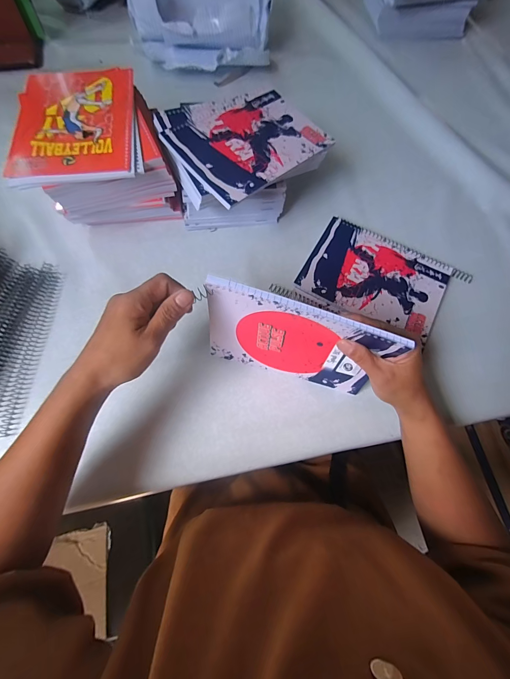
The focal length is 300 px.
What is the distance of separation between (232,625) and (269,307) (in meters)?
0.237

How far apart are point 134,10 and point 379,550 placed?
3.141ft

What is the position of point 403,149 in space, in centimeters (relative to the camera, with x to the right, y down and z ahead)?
(26.9, -34.5, 54.9)

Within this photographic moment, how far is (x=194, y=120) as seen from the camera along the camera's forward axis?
1.363 feet

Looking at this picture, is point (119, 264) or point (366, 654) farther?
point (119, 264)

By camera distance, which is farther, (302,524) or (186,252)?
(186,252)

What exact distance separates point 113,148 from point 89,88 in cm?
12.1

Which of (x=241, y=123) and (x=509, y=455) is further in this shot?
(x=509, y=455)

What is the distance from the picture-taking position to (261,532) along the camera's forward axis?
0.291m

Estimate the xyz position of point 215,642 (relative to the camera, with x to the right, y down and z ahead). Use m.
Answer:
(-0.024, 0.183, 0.183)

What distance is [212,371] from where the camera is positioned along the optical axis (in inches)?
15.69

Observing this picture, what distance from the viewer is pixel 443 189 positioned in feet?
1.700

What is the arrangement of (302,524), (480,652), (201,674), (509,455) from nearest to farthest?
(201,674) → (480,652) → (302,524) → (509,455)

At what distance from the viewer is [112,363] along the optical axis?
0.254 m

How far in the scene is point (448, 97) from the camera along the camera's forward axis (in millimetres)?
654

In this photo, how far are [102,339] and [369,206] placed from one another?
1.542ft

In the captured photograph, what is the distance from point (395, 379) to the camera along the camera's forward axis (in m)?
0.295

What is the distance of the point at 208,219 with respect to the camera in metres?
0.469

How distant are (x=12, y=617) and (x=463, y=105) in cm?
100.9

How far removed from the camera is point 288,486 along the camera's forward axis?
1.348 feet

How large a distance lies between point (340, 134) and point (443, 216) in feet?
0.802

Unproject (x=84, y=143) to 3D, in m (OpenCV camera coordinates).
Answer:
(-0.215, -0.246, 0.381)

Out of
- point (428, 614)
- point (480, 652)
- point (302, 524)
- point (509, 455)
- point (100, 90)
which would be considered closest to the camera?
point (480, 652)
